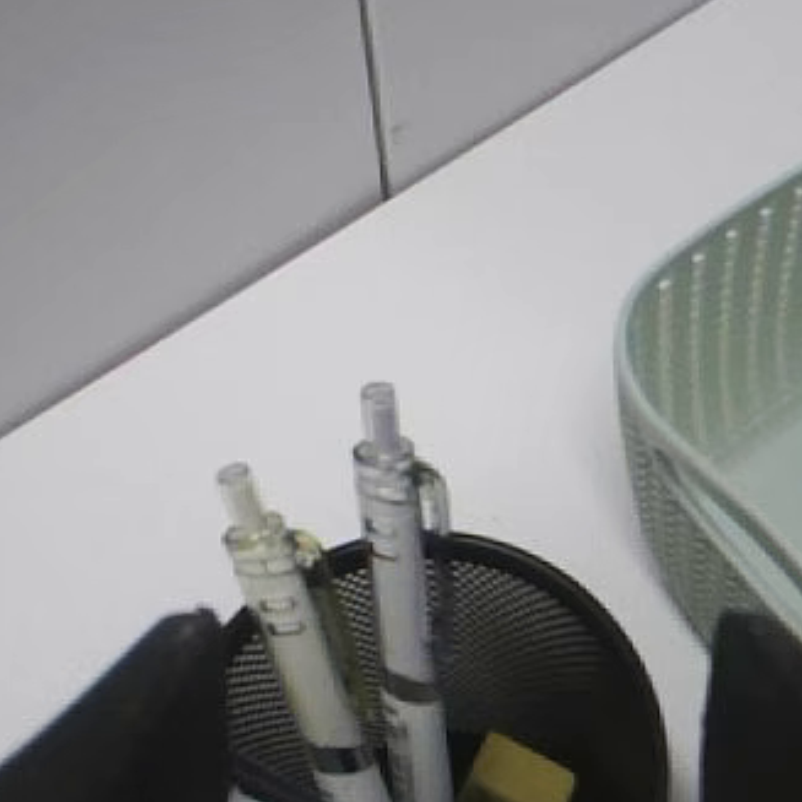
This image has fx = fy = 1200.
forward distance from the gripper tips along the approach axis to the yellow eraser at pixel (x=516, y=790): 81 mm
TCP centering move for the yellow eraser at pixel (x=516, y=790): 12 mm to the right, 75 mm down
